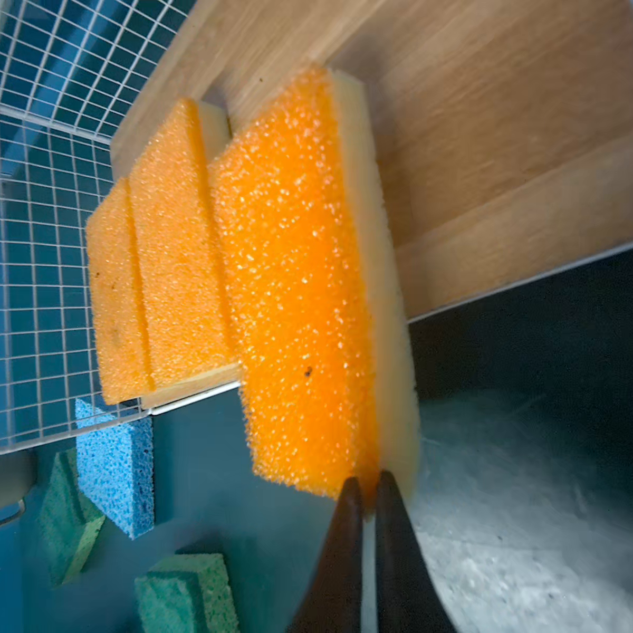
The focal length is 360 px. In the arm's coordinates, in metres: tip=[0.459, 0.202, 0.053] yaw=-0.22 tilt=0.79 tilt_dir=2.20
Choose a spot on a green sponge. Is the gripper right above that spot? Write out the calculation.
Green sponge: pixel (72, 519)
Where the gripper would land: (423, 457)
Gap right in the picture ~ -0.329 m
Gap up in the picture ~ -0.126 m
Picture right, in the arm's axes = (cos(yaw), sin(yaw)) = (cos(-0.22), sin(-0.22)) = (0.976, -0.218)
Picture up, in the arm's axes = (-sin(yaw), cos(yaw)) = (0.218, 0.976)
Move = gap right * picture right + gap up * picture up = -0.329 * (0.976, -0.218) + (-0.126) * (0.218, 0.976) = (-0.349, -0.051) m
New position = tip + move = (0.459, 0.202) + (-0.349, -0.051) = (0.110, 0.151) m
Distance to move = sqrt((-0.349)**2 + (-0.051)**2) = 0.353 m
Lined up (within 0.02 m)? 0.353 >= 0.02, so no
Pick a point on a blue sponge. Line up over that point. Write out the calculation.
Blue sponge: pixel (114, 451)
Where the gripper would land: (423, 457)
Gap right in the picture ~ -0.245 m
Gap up in the picture ~ -0.053 m
Picture right, in the arm's axes = (cos(yaw), sin(yaw)) = (cos(-0.22), sin(-0.22)) = (0.976, -0.218)
Picture up, in the arm's axes = (-sin(yaw), cos(yaw)) = (0.218, 0.976)
Move = gap right * picture right + gap up * picture up = -0.245 * (0.976, -0.218) + (-0.053) * (0.218, 0.976) = (-0.251, 0.002) m
New position = tip + move = (0.459, 0.202) + (-0.251, 0.002) = (0.208, 0.204) m
Distance to move = sqrt((-0.251)**2 + 0.002**2) = 0.251 m
Lined up before the move (within 0.02 m)? 0.251 >= 0.02, so no
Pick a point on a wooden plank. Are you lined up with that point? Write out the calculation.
Wooden plank: pixel (540, 161)
Where the gripper would land: (423, 457)
Gap right in the picture ~ 0.038 m
Gap up in the picture ~ 0.085 m
Picture right, in the arm's axes = (cos(yaw), sin(yaw)) = (cos(-0.22), sin(-0.22)) = (0.976, -0.218)
Picture up, in the arm's axes = (-sin(yaw), cos(yaw)) = (0.218, 0.976)
Move = gap right * picture right + gap up * picture up = 0.038 * (0.976, -0.218) + 0.085 * (0.218, 0.976) = (0.056, 0.075) m
New position = tip + move = (0.459, 0.202) + (0.056, 0.075) = (0.515, 0.277) m
Distance to move = sqrt(0.056**2 + 0.075**2) = 0.094 m
Lined up (within 0.02 m)? 0.094 >= 0.02, so no
